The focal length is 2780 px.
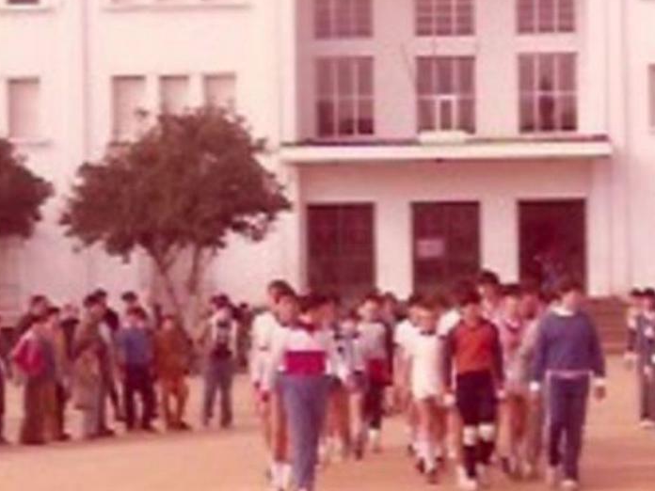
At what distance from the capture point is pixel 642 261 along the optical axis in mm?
69501

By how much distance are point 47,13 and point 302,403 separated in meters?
46.8

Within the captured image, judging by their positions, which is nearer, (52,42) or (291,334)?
(291,334)

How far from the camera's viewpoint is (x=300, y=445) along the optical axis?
23.2 m

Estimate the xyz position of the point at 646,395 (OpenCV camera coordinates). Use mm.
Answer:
(3922, 1848, 34202)

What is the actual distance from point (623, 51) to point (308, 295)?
4458 centimetres

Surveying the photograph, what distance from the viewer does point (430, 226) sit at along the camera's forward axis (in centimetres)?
7084

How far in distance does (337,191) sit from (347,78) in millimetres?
2920

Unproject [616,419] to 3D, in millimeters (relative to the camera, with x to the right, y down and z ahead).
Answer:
(3819, 2304, 36677)

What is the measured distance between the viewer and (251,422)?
3870cm

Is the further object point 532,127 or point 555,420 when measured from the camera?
point 532,127

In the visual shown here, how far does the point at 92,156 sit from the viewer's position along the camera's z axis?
6891 centimetres

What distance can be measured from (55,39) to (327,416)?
44.1 m

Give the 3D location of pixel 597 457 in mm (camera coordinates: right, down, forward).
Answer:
(2806, 2209, 28928)

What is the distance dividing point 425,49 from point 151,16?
279 inches

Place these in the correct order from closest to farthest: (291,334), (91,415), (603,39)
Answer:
(291,334) → (91,415) → (603,39)

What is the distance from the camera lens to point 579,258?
70402mm

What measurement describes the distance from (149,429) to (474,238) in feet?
112

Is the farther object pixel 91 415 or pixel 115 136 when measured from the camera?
pixel 115 136

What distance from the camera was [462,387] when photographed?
973 inches

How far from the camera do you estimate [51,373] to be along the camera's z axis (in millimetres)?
34801

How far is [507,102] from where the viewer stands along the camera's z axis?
70.8 meters

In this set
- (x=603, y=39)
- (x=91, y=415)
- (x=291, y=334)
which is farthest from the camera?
(x=603, y=39)
